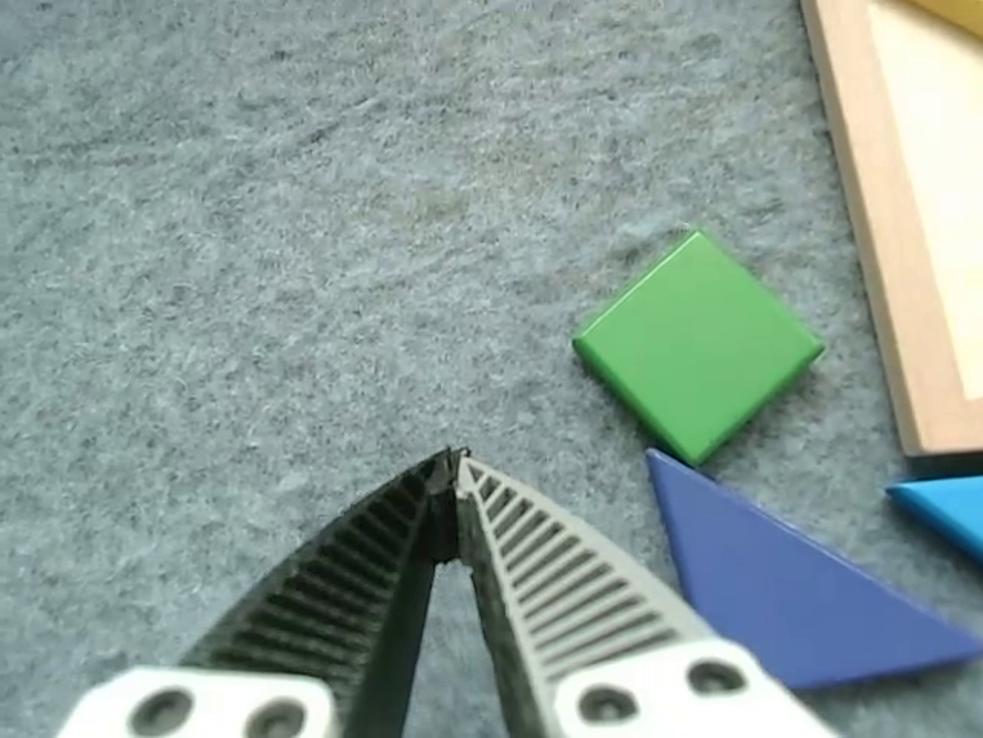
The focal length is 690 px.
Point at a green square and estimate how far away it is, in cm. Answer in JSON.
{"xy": [699, 343], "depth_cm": 13.6}
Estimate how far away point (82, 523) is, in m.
0.16
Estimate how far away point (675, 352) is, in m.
0.14
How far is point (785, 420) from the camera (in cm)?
14.0
